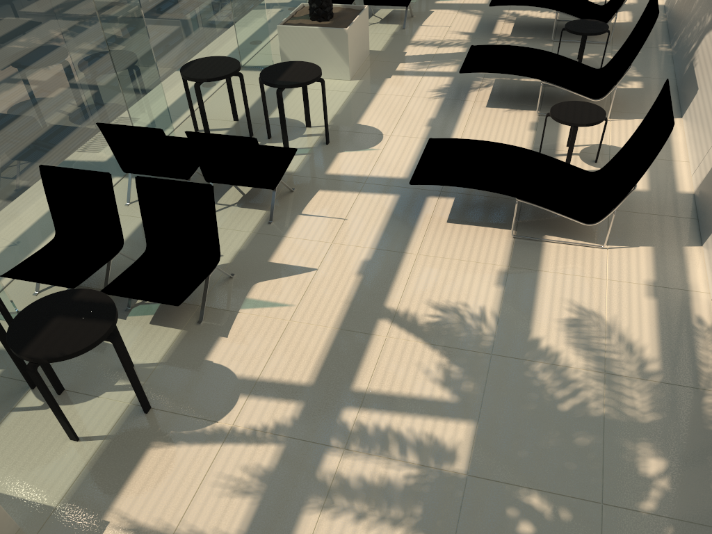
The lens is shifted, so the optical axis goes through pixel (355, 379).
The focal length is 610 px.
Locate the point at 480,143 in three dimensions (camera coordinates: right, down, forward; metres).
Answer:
(1.22, -2.32, 5.95)

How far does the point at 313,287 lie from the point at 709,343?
316 centimetres

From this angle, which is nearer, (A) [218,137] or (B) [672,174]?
(A) [218,137]

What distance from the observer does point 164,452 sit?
410 cm

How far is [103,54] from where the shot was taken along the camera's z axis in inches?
241

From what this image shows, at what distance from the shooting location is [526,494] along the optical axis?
3.76 meters

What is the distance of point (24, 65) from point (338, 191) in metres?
3.00

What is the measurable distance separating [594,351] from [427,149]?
2.70m

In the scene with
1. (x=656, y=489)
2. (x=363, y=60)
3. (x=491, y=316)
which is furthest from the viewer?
(x=363, y=60)

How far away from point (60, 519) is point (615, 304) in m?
4.38

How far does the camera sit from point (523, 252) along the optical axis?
216 inches

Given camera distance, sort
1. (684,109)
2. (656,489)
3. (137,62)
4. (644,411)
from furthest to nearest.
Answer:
(684,109) > (137,62) > (644,411) > (656,489)

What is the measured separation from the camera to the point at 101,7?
5889 mm

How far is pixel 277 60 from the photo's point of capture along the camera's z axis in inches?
355

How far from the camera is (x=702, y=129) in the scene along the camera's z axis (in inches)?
251

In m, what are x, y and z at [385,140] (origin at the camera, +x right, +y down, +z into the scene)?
(0.35, -2.79, 7.09)

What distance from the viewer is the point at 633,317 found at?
15.8 ft

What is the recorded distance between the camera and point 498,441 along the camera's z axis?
4.05 meters

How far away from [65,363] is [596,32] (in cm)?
753

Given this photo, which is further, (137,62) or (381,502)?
(137,62)

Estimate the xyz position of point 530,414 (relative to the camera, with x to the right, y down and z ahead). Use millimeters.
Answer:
(1209, 241, 4189)

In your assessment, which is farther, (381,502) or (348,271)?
(348,271)

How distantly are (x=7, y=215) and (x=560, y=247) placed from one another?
4.94 m
